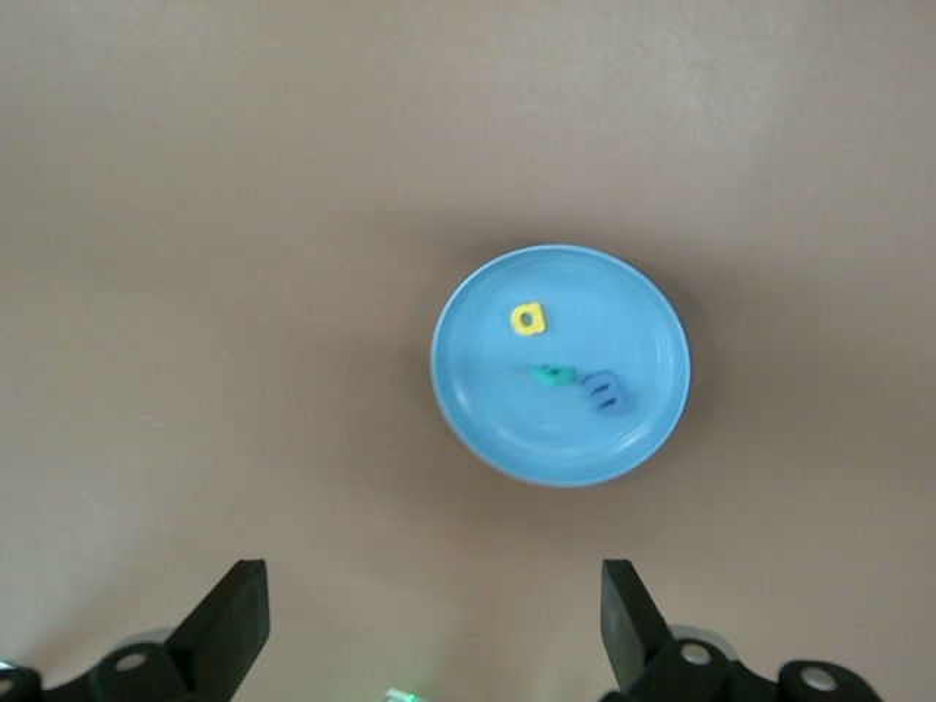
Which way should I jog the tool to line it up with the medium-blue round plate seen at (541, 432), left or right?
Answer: Right, no doubt.
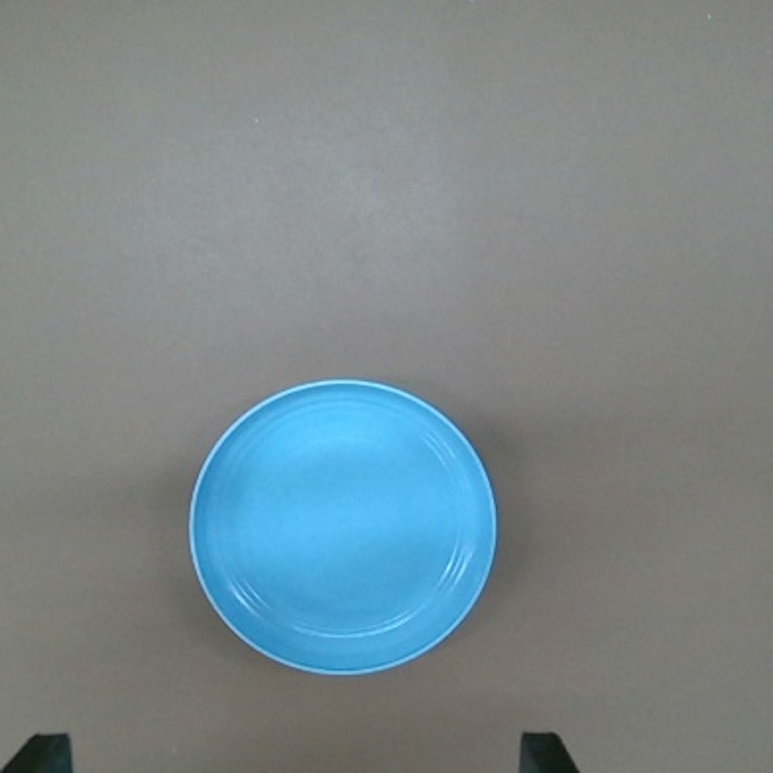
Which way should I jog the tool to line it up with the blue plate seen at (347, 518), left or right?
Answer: Right, no doubt.
